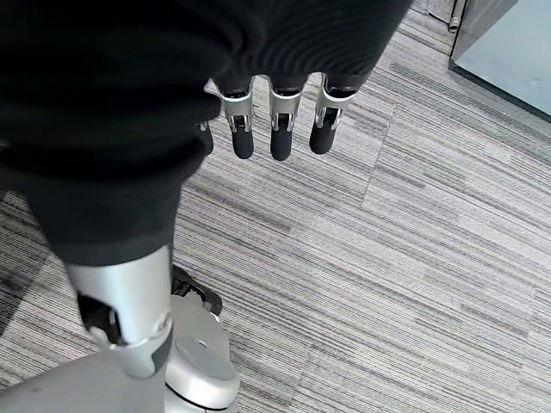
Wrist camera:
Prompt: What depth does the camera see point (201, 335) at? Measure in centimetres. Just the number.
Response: 32.7

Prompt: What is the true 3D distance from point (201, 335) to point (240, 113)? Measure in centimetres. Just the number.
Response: 26.5

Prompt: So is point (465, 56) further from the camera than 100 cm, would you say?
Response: No.

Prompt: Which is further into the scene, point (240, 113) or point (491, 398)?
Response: point (491, 398)

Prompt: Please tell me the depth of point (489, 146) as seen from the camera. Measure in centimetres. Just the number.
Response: 66.0

